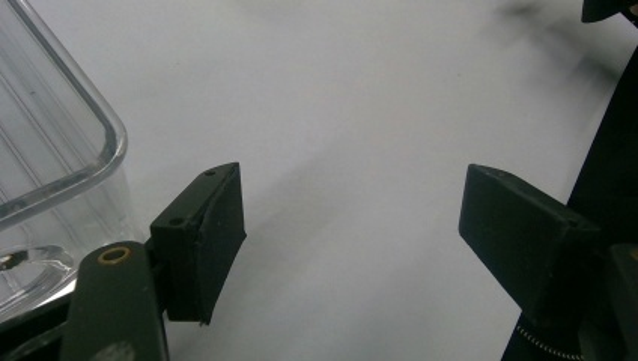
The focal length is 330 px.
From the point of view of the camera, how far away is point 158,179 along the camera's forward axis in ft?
0.447

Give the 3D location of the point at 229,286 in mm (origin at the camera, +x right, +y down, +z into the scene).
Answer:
(-35, 42, 128)

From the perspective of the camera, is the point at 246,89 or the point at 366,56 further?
the point at 366,56

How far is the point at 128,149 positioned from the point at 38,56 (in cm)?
5.9

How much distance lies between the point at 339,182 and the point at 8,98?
5.69 inches

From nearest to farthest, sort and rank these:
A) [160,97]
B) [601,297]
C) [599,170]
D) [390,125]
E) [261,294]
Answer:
[601,297], [261,294], [160,97], [390,125], [599,170]

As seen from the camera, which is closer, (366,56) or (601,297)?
(601,297)

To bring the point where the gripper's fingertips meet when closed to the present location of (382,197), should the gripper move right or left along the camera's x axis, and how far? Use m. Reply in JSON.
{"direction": "right", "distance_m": 0.023}

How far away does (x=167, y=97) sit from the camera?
0.505 ft

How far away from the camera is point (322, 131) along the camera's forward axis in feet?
0.576

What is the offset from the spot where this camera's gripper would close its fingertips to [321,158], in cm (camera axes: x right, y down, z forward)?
(-0.9, -1.3, 5.6)

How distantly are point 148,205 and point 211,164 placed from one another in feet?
0.102

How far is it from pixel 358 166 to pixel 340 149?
1.3 cm

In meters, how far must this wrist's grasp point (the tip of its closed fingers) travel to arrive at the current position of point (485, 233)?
0.044

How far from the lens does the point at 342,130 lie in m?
0.181

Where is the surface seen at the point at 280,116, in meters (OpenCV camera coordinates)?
(-0.020, -0.034, 0.171)

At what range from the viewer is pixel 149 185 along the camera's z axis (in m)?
0.134

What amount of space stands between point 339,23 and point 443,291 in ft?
0.582

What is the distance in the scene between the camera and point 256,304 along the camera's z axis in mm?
129

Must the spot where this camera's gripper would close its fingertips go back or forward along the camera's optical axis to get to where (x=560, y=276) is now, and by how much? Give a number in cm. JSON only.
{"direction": "back", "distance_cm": 4.2}

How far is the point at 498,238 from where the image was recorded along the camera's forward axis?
0.086m

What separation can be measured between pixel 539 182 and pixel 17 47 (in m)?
0.296

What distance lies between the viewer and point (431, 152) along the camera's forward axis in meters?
0.196

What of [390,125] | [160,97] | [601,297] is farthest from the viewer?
[390,125]

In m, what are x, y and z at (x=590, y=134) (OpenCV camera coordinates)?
(0.224, -0.038, 0.267)

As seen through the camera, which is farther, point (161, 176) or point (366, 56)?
point (366, 56)

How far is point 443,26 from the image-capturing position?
262 mm
